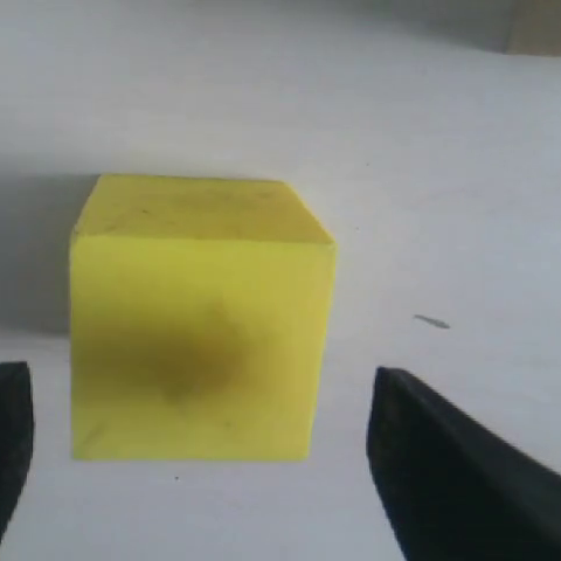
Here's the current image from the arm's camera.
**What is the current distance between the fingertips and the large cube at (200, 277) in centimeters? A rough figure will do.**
3 cm

